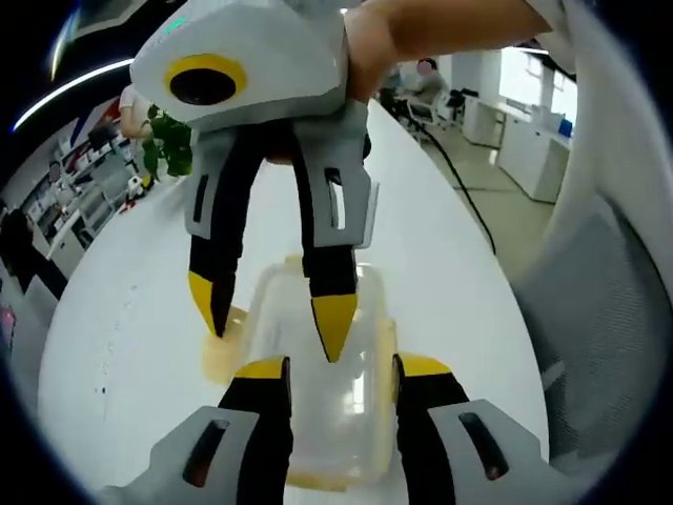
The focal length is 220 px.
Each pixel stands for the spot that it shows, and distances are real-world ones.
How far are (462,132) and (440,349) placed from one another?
12.959 feet

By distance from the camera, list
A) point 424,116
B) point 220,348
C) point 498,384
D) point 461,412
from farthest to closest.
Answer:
point 424,116
point 498,384
point 220,348
point 461,412

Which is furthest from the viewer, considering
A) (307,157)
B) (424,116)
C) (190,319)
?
(424,116)

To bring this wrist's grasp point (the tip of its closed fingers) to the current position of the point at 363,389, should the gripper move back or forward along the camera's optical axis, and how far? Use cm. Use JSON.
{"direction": "forward", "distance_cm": 5.2}

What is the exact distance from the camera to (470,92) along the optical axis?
8.276ft

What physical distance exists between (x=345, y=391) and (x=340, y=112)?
21.0cm

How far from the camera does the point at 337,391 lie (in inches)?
6.94

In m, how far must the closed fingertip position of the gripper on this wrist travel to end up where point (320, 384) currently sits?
0.09

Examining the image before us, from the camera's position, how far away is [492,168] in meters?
2.22

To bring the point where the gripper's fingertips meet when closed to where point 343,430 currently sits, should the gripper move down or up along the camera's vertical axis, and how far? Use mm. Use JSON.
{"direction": "down", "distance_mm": 104}

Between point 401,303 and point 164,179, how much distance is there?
0.93 metres

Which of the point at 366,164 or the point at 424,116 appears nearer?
the point at 366,164

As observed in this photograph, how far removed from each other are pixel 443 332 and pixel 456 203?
256 millimetres

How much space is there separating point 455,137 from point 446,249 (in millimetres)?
3688

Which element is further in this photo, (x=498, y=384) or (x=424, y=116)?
(x=424, y=116)

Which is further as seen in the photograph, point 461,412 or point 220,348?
point 220,348

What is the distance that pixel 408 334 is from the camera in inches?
8.34

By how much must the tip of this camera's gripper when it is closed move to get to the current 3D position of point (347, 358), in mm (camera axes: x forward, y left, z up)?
(75, -8, -51)

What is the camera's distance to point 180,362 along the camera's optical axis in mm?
190

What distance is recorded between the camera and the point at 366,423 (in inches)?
6.01

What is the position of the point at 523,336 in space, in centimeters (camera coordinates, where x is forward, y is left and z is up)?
(18.4, -21.3, -9.8)

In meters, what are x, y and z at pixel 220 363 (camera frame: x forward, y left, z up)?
(0.124, 0.085, -0.077)

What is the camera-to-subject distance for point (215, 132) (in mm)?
90

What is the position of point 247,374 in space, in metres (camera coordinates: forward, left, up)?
(0.082, 0.042, -0.054)

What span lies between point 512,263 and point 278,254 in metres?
1.58

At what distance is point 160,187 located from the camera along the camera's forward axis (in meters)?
0.59

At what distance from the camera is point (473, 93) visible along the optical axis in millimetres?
2503
